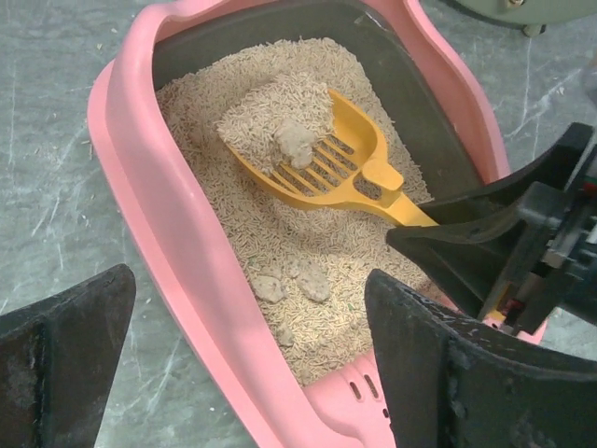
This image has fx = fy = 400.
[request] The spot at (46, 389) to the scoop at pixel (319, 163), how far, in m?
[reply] 0.259
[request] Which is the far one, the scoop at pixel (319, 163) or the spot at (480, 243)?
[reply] scoop at pixel (319, 163)
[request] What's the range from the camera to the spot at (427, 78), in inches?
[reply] 13.9
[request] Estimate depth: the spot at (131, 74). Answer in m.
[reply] 0.215
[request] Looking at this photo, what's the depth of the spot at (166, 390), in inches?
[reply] 11.8
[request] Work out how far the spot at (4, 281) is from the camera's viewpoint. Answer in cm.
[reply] 27.6
